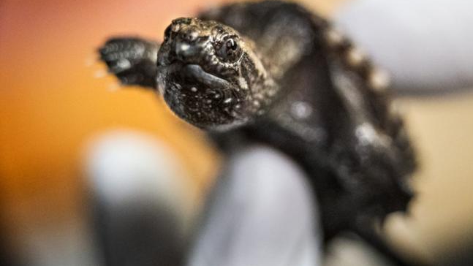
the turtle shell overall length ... 27mm
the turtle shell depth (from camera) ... 84mm
